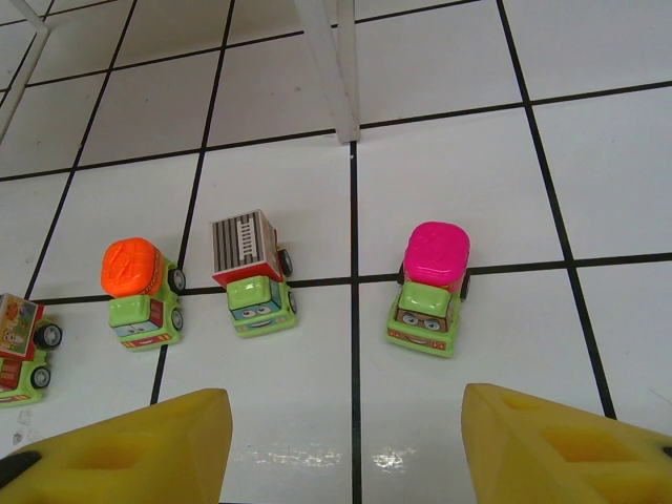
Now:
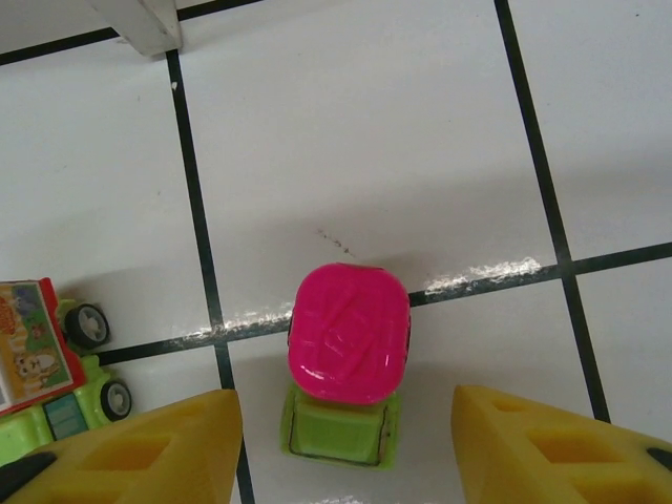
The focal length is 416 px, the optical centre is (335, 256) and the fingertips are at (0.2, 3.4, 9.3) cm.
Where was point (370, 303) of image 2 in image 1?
[450, 235]
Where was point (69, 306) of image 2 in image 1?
[280, 248]
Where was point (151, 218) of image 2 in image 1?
[327, 218]
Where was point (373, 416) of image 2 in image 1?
[445, 290]
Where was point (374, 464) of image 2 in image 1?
[444, 322]
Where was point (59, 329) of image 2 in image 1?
[276, 252]
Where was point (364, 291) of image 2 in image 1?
[448, 230]
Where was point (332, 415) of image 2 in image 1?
[423, 288]
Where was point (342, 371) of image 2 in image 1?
[432, 260]
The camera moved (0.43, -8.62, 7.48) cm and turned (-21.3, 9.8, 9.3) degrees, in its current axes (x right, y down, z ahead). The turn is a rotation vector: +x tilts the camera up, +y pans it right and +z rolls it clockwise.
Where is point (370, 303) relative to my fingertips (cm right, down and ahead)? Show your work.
In image 1: (450, 235)
Lens distortion: small
Without the rotation = (450, 235) rotated by (21.3, -9.8, -9.3) degrees = (365, 58)
Parallax in y = 58 − 303 = -245 px
Pixels from centre = 58 − 256 = -198 px
Depth = (focal length × move down − pixels from centre × move ahead) ÷ parallax = (416 × (-8.62) − (-198) × 7.48) ÷ (-245) = (-3585.92 − (-1481.04)) ÷ (-245) = -2104.88 ÷ (-245) = 8.6 cm
Right of the camera = (x − centre x) × depth ÷ focal length = (370 − 335) × 8.6 ÷ 416 = 0.7 cm
Down from the camera = (y − centre y) × depth ÷ focal length = (303 − 256) × 8.6 ÷ 416 = 1.0 cm
From the fingertips = (right, down, depth) − fingertips = (0.7, 1.0, 8.6) − (0.2, 3.4, 9.3) = (0.5, -2.4, -0.7) cm
Between the fingers? no
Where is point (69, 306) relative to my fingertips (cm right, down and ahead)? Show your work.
In image 1: (280, 248)
Lens distortion: small
Without the rotation = (280, 248) rotated by (21.3, -9.8, -9.3) degrees = (183, 98)
Parallax in y = 98 − 306 = -208 px
Pixels from centre = 98 − 256 = -158 px
Depth = (focal length × move down − pixels from centre × move ahead) ÷ parallax = (416 × (-8.62) − (-158) × 7.48) ÷ (-208) = (-3585.92 − (-1181.84)) ÷ (-208) = -2404.08 ÷ (-208) = 11.6 cm
Right of the camera = (x − centre x) × depth ÷ focal length = (69 − 335) × 11.6 ÷ 416 = -7.4 cm
Down from the camera = (y − centre y) × depth ÷ focal length = (306 − 256) × 11.6 ÷ 416 = 1.4 cm
From the fingertips = (right, down, depth) − fingertips = (-7.4, 1.4, 11.6) − (0.2, 3.4, 9.3) = (-7.6, -2.0, 2.3) cm
Between the fingers? no
